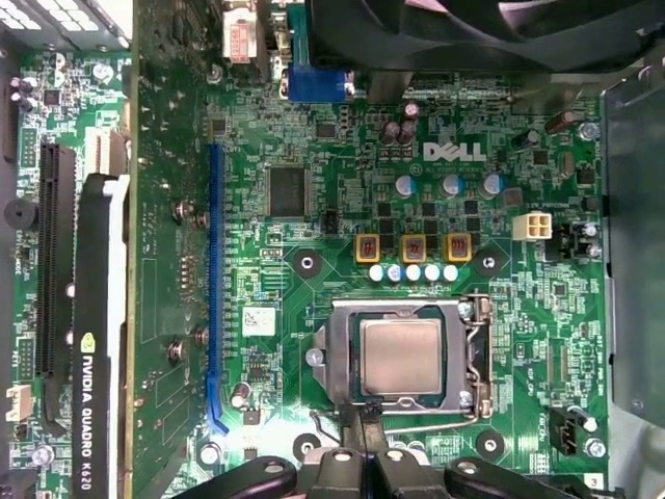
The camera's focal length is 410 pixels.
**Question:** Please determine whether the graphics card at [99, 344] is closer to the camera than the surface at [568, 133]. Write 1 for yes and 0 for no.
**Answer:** 1

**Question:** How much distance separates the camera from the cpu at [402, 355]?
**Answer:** It's roughly 16.2 cm from the lens.

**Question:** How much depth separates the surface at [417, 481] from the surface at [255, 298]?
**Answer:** 7.1 cm farther.

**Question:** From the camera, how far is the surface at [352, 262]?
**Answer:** Maybe 16.8 cm.

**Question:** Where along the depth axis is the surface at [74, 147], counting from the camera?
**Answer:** About 16.6 cm from the camera.

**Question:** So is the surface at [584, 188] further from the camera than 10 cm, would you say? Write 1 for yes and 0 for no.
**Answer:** 1

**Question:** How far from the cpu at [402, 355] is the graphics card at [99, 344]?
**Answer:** ~10.8 cm

